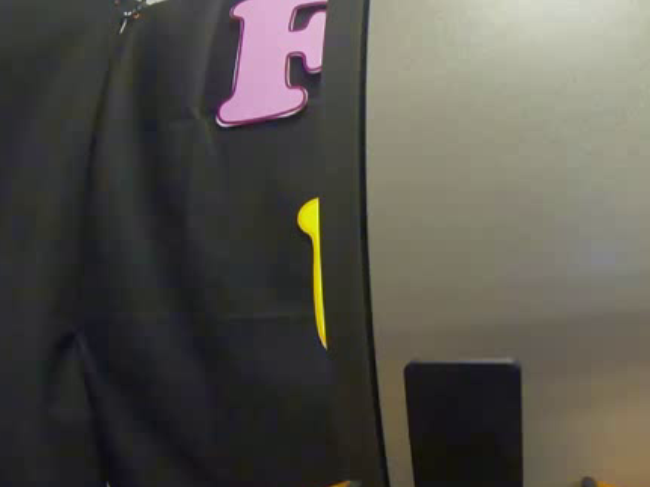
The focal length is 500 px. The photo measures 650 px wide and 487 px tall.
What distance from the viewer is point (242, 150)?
24.40 inches

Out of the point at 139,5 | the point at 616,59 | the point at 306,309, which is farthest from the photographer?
the point at 139,5

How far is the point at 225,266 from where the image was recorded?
1.981ft

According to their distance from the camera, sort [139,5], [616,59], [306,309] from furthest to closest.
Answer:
1. [139,5]
2. [306,309]
3. [616,59]

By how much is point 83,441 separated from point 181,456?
0.223 m

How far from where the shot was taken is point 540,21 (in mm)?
118

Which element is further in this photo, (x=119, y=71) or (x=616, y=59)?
(x=119, y=71)

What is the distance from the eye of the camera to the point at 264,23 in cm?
62.6

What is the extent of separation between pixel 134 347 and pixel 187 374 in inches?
3.50

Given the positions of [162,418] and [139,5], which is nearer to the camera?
[162,418]

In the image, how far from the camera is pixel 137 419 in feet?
2.007

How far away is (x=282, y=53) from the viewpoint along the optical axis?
0.617 metres

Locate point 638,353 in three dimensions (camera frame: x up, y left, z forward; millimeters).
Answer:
(-32, -80, 101)

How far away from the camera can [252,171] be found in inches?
24.24

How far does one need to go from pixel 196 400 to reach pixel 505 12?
60.7 cm

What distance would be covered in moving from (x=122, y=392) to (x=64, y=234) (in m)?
0.283

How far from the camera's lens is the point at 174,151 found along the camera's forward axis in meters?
0.627

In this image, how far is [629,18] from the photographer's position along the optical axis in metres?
0.107

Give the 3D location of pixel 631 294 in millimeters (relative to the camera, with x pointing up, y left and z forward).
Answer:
(-14, -77, 103)

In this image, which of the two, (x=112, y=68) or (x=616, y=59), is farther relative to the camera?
(x=112, y=68)

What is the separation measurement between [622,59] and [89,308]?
0.724m

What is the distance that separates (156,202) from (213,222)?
92 mm

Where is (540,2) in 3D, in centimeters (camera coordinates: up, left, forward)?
(8.6, -5.8, 11.9)
